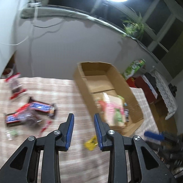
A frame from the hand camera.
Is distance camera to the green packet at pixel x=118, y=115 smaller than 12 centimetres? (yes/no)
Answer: No.
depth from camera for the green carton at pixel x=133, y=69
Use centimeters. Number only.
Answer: 85.7
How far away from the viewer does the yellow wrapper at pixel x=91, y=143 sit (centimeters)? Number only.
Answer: 19.7
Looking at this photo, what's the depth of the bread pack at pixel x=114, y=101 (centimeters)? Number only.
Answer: 26.1
